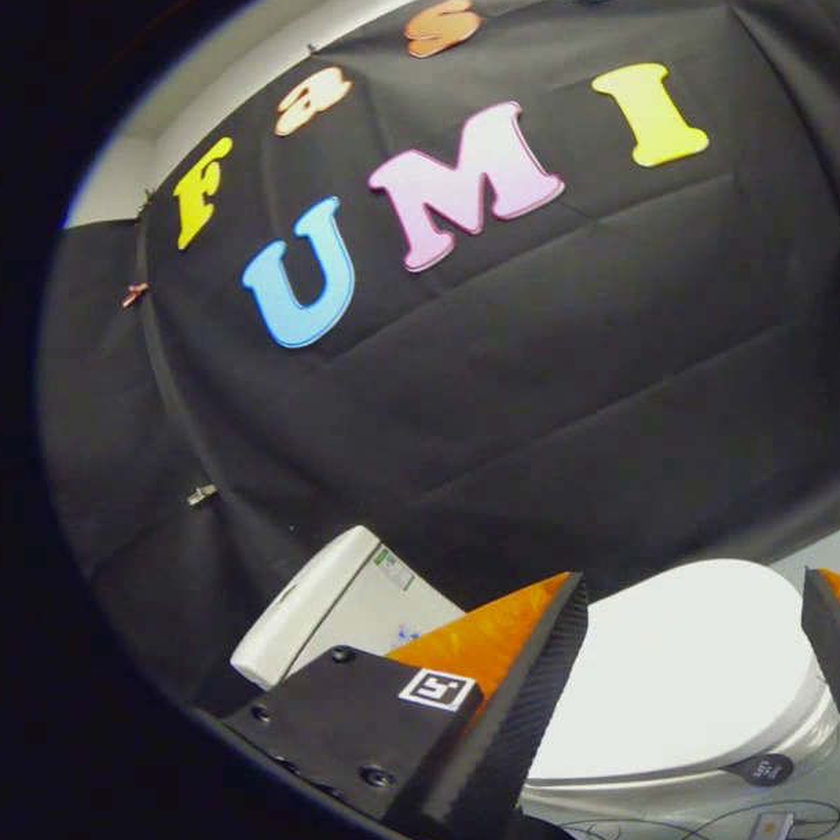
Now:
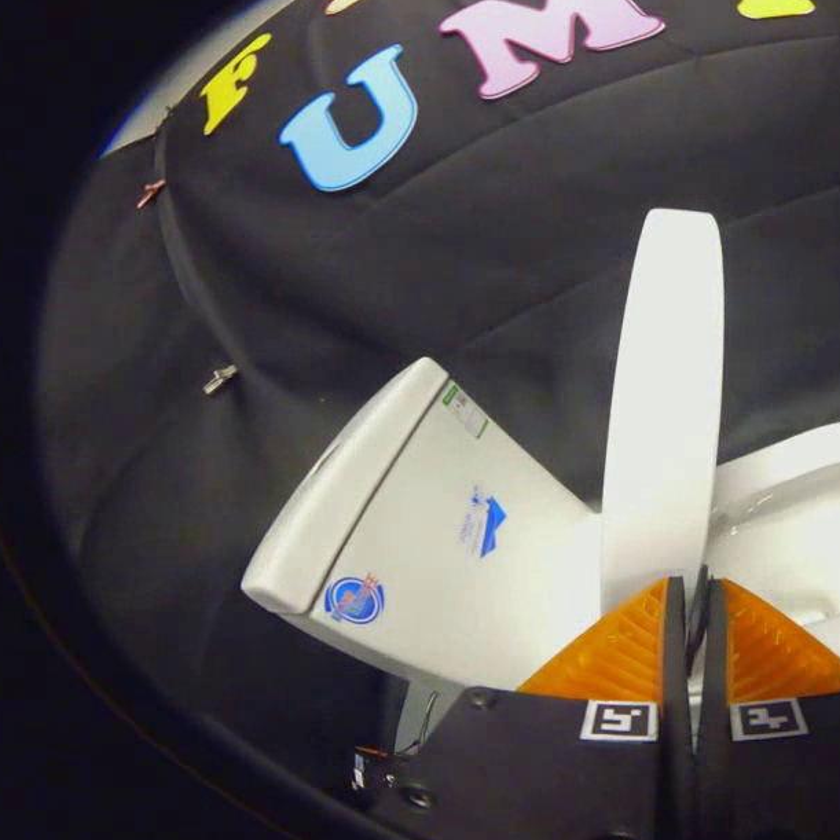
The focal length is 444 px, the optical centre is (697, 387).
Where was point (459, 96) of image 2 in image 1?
[389, 264]
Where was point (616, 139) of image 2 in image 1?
[524, 317]
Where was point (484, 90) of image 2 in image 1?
[409, 261]
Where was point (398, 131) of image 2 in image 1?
[339, 296]
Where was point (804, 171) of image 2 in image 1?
[704, 332]
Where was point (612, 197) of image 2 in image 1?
[527, 374]
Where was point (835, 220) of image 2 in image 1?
[739, 377]
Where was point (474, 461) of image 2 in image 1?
[401, 604]
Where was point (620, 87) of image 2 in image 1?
[527, 259]
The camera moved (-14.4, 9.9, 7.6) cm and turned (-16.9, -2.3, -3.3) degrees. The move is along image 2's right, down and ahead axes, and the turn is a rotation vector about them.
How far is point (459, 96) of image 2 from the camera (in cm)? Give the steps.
In image 1: (389, 264)
Lens distortion: too large to triangulate
Depth by eye ≈ 53.0 cm
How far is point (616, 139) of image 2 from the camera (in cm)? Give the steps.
In image 1: (524, 317)
Lens distortion: too large to triangulate
Depth by eye ≈ 64.8 cm
